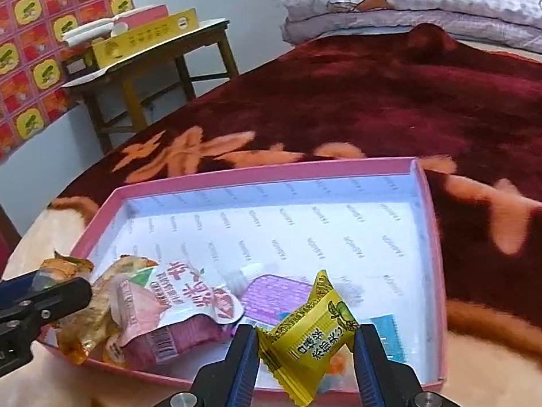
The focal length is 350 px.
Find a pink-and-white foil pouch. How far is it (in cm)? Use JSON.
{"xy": [179, 318], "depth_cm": 17.3}
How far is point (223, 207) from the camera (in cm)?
30.2
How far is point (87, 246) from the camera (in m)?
0.271
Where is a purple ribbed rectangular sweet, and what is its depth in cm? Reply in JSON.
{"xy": [274, 298], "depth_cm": 20.1}
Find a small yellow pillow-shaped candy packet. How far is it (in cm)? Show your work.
Position in the image: (308, 341)
Edge pixels: (273, 375), (348, 307)
Apparent size = sqrt((348 - 273)^2 + (375 - 307)^2) = 101 px
Actual size: about 3.7 cm
Depth = focal length * actual size / apparent size = 350 * 3.7 / 101 = 12.8 cm
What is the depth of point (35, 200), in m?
1.072
